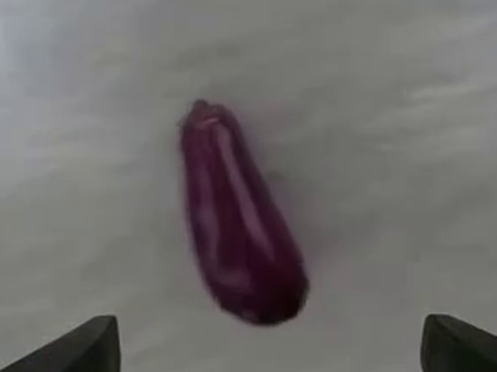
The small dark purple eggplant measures 0.02 m across.
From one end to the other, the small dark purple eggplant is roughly 0.05 m.
